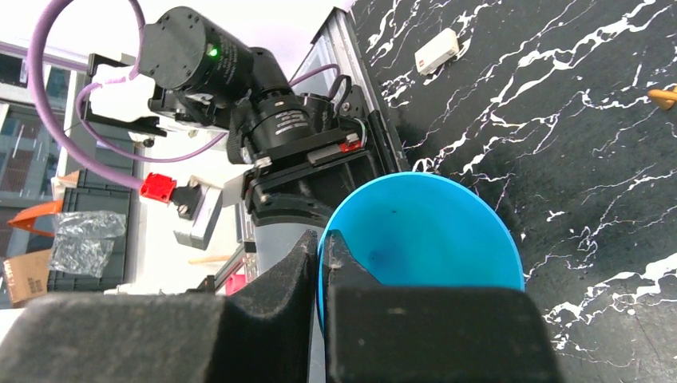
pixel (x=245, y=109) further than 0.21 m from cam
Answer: Yes.
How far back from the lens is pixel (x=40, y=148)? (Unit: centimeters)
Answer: 248.3 cm.
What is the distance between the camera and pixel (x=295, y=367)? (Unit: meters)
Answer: 0.067 m.
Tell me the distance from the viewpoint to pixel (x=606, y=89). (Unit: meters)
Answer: 0.289 m.
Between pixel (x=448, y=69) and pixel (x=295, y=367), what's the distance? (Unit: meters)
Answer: 0.438 m.
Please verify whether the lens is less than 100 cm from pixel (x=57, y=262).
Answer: No.
